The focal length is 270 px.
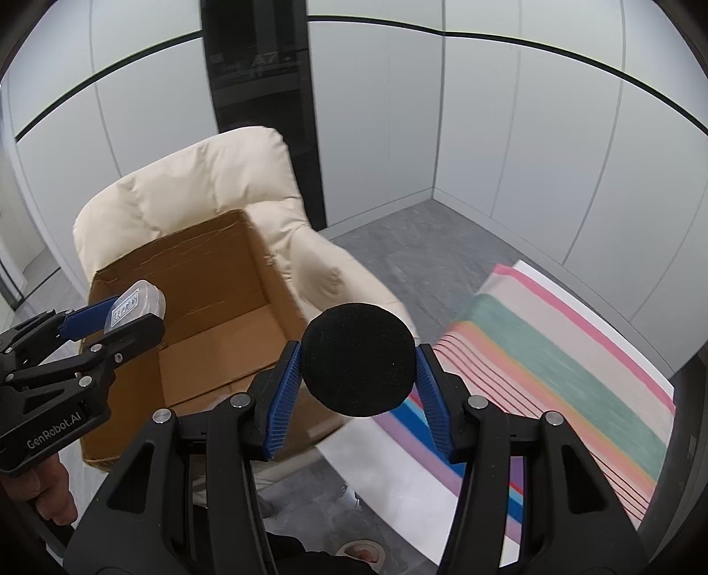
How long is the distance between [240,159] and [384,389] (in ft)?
1.730

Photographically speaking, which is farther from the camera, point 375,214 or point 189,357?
point 375,214

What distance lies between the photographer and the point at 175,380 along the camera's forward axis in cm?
38.4

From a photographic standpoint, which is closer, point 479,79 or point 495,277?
point 495,277

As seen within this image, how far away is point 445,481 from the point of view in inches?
9.94

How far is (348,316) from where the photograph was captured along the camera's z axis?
0.117 meters

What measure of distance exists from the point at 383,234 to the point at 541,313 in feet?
3.309

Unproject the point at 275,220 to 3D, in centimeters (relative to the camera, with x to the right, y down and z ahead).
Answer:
(-15.9, -11.5, 51.7)

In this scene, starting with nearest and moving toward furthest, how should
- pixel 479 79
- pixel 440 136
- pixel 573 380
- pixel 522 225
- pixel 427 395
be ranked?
pixel 427 395
pixel 573 380
pixel 479 79
pixel 522 225
pixel 440 136

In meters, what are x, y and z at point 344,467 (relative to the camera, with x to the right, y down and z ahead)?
(-0.013, 0.233, 0.277)

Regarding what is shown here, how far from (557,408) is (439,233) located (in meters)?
1.157

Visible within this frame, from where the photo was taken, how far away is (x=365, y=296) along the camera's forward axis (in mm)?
389

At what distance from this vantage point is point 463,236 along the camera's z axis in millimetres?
1340

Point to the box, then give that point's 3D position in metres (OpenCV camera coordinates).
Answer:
(212, 283), at (-0.246, 0.008, 0.424)

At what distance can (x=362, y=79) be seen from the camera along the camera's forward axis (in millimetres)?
901

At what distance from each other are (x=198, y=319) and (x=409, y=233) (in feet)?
3.706

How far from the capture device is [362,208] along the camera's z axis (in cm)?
135.1

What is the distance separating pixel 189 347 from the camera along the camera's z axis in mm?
435

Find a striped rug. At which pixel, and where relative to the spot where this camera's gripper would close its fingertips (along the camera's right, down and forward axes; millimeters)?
[566, 354], offset (368, 95, 227)

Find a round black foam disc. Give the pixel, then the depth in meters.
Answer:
[358,359], 0.109 meters
